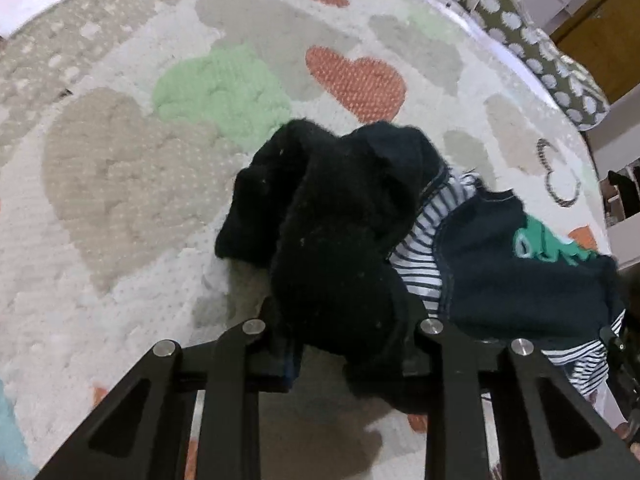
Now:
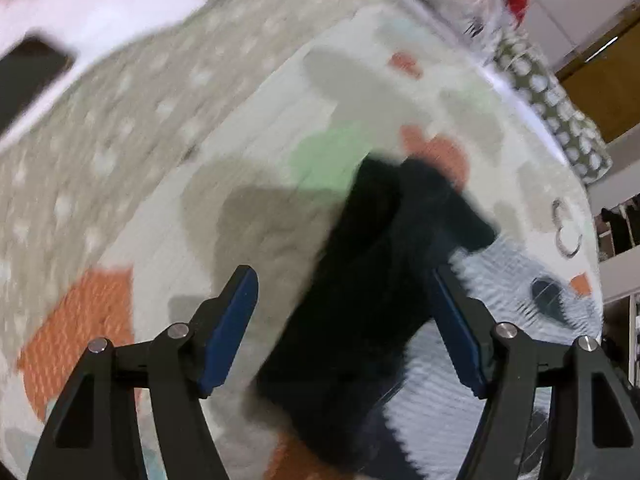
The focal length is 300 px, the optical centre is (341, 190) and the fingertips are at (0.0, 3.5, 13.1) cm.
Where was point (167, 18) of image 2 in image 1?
out of view
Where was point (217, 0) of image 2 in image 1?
out of view
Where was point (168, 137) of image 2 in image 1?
[51, 84]
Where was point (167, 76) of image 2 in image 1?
[63, 33]
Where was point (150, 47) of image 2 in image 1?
[53, 13]
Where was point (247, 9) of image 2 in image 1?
out of view
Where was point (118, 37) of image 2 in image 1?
[32, 14]
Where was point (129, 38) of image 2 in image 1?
[39, 11]
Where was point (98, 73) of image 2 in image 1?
[9, 44]
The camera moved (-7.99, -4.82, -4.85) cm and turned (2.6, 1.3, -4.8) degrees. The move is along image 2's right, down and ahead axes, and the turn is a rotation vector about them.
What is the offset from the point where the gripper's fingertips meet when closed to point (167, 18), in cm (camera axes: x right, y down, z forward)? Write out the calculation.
In image 1: out of view, so can't triangulate
Depth: about 18.4 cm
Right of the camera: about -14.2 cm
Down from the camera: about -14.0 cm
From the fingertips = (right, down, depth) - fingertips = (-14.2, -14.0, 18.4) - (0.0, 3.5, 13.1) = (-14.2, -17.5, 5.3) cm
Between the fingers? no
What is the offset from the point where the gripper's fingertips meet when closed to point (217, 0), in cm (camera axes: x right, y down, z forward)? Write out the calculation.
In image 1: out of view, so can't triangulate
Depth: about 21.4 cm
Right of the camera: about -11.2 cm
Down from the camera: about -17.2 cm
From the fingertips = (right, down, depth) - fingertips = (-11.2, -17.2, 21.4) - (0.0, 3.5, 13.1) = (-11.2, -20.7, 8.3) cm
Between the fingers? no
